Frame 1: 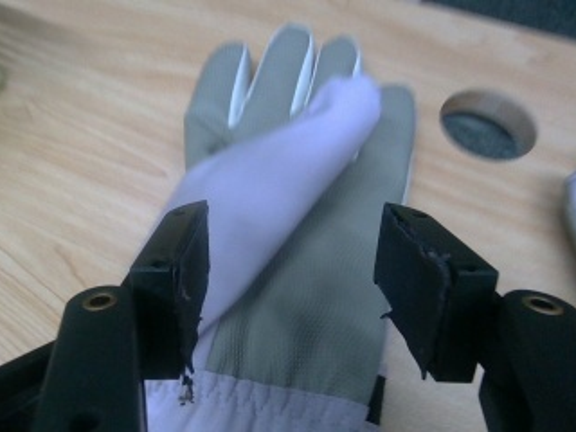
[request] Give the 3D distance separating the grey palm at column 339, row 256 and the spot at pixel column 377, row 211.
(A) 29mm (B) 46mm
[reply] A
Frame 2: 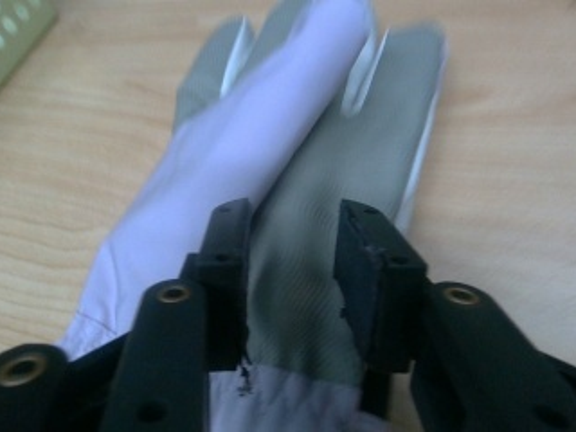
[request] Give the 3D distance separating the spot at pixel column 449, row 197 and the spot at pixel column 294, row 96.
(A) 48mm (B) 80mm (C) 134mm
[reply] B
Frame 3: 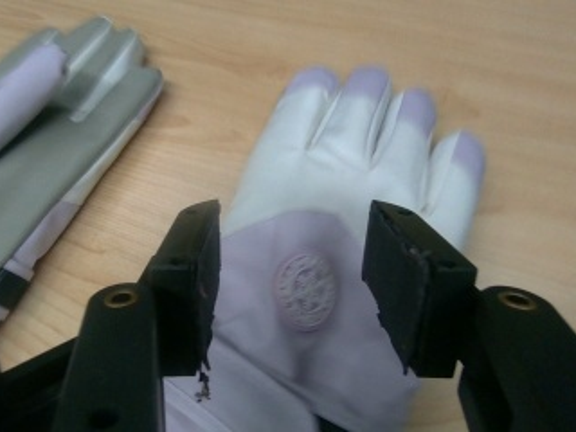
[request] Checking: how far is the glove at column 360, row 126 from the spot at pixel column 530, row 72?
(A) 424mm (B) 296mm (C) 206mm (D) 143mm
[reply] D
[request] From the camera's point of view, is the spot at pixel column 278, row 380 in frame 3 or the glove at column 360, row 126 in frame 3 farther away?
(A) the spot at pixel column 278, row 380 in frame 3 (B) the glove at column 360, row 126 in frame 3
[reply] B
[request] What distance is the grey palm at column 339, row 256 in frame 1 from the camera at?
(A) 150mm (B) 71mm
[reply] A
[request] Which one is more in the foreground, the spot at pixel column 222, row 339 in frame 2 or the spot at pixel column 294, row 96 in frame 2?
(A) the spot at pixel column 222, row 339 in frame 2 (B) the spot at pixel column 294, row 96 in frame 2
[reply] A
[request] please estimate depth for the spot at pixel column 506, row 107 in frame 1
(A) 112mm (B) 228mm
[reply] B
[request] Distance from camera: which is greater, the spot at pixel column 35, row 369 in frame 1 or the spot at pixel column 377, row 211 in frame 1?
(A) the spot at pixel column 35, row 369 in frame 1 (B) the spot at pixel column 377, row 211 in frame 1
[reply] B
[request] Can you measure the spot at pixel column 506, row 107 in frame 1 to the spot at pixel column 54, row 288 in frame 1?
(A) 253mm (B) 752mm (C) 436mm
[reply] A
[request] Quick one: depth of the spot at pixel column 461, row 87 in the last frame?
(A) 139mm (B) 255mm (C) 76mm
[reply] B
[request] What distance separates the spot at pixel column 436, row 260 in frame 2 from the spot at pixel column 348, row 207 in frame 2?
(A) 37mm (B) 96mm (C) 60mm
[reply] C
